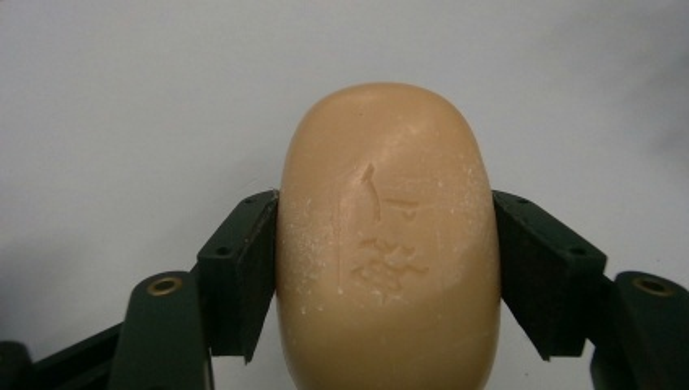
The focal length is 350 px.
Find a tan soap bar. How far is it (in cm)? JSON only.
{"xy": [389, 272], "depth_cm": 7.3}
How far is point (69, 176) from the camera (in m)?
0.188
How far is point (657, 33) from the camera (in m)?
0.246
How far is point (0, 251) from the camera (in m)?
0.168
